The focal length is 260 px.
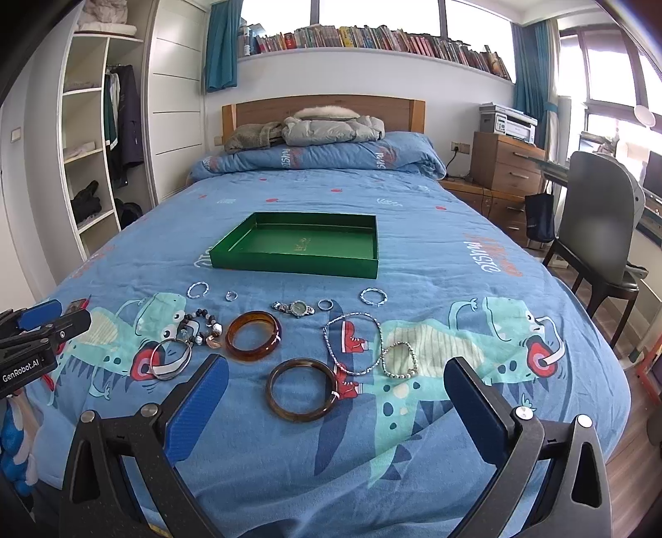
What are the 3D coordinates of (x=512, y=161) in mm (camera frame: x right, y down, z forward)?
(1250, -865, 1352)

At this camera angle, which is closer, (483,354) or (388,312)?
(483,354)

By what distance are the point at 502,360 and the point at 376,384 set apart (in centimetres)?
17.2

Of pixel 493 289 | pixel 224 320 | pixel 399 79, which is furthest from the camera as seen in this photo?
pixel 399 79

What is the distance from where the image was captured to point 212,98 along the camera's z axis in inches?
59.83

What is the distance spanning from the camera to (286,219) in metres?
0.594

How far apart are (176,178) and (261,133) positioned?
742 millimetres

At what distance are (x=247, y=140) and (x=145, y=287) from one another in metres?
1.252

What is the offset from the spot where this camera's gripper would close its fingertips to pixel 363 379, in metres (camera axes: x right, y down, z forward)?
(0.027, 0.068, 0.132)

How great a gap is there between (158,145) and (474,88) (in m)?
2.377

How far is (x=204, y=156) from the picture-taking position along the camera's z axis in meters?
1.373

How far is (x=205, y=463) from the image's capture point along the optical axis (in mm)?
172

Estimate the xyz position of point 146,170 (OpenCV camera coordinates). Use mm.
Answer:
(-1221, -717, 1182)

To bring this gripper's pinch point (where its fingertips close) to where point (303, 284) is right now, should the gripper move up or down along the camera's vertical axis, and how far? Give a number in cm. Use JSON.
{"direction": "up", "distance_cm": 3.4}

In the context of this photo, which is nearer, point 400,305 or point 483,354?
point 483,354

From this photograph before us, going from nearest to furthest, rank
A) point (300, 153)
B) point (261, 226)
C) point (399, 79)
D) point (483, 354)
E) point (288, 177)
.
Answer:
point (483, 354)
point (261, 226)
point (288, 177)
point (300, 153)
point (399, 79)

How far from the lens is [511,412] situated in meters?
0.061

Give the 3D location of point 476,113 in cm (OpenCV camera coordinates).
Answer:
(113.2, -137.2, 150.1)

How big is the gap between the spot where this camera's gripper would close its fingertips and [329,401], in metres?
0.129

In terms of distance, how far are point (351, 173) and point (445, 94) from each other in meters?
1.207

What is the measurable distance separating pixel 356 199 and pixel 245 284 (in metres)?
0.555

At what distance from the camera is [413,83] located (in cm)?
143.6

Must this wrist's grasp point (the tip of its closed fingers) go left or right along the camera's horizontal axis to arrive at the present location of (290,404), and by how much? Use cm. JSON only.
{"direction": "left", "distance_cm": 4.8}

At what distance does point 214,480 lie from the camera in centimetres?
16.0

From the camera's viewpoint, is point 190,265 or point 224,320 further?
point 190,265

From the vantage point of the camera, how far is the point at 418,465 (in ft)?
0.589

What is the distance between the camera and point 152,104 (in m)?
0.988
